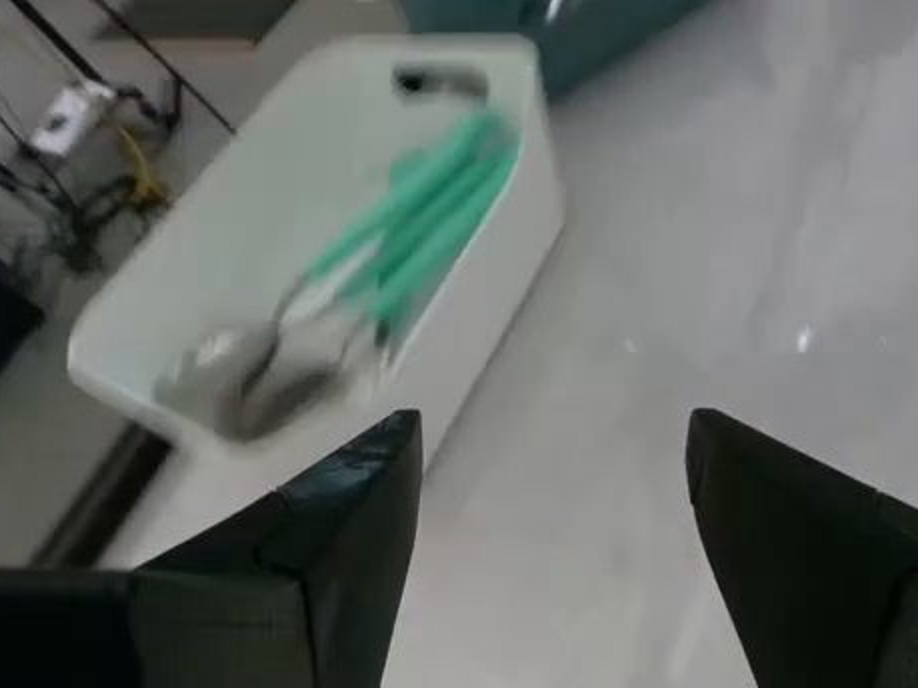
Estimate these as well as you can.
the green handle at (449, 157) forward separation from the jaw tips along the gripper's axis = 201 millimetres.
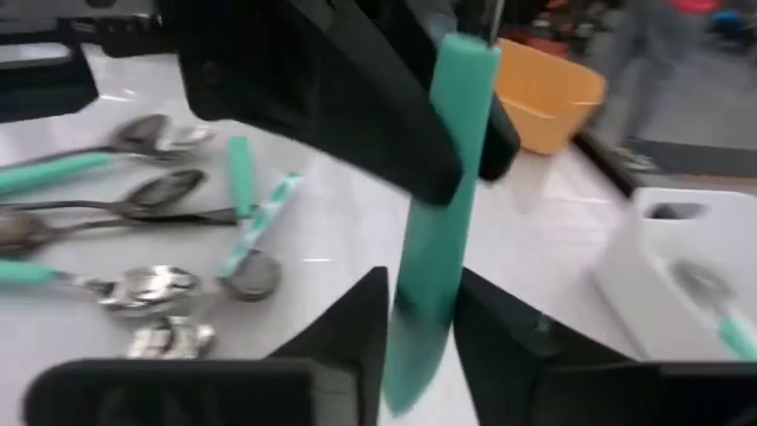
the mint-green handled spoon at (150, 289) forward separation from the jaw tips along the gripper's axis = 94 millimetres.
